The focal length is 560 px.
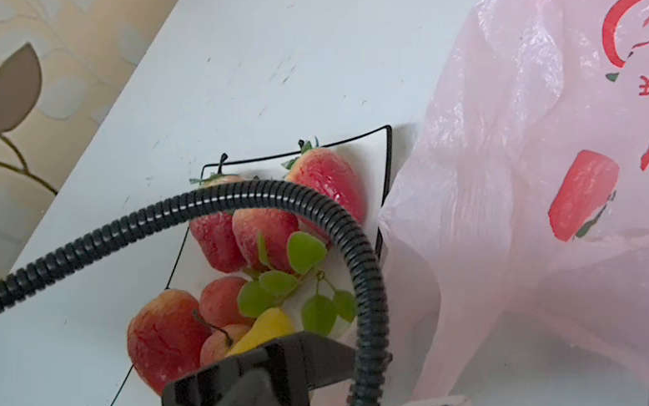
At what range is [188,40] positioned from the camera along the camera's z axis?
80.2cm

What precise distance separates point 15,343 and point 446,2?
0.533m

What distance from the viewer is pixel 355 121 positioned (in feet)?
1.711

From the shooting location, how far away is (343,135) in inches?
20.60

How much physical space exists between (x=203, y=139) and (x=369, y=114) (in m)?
0.222

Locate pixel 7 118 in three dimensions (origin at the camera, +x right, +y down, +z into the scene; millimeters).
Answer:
(-384, -111, 819)

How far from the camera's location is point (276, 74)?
0.637 m

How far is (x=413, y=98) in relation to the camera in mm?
488

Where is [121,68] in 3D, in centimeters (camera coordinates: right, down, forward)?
(-29.3, -19.7, 91.7)

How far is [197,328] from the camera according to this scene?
0.473m

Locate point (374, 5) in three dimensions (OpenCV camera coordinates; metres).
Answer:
(0.053, -0.200, 0.591)

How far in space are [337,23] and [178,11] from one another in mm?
350

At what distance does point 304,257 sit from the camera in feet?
1.291

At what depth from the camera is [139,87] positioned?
2.669ft

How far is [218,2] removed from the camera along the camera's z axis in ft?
2.650
